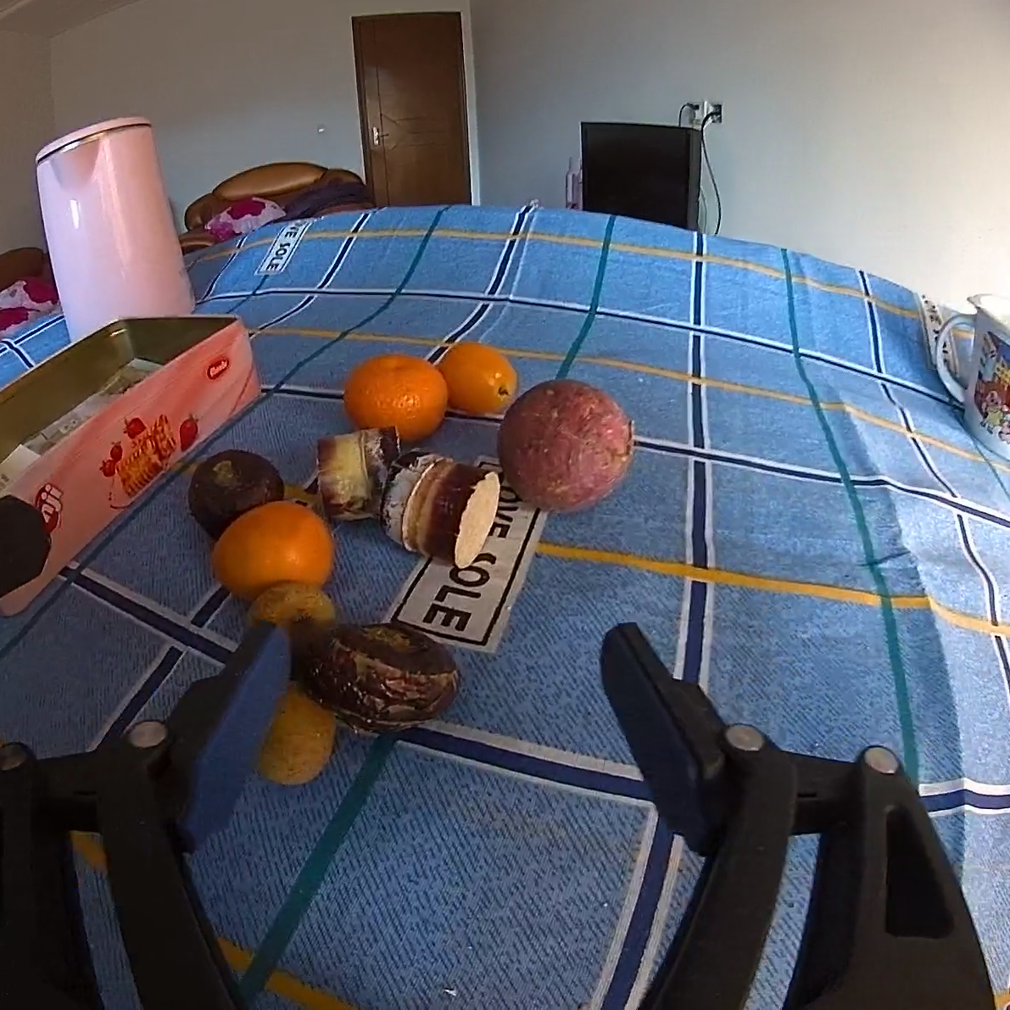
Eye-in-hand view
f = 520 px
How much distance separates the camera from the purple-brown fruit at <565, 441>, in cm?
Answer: 17.1
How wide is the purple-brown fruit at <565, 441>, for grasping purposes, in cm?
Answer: 4.7
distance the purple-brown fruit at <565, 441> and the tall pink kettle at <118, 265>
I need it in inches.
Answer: 16.8
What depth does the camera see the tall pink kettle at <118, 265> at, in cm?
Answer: 36.7
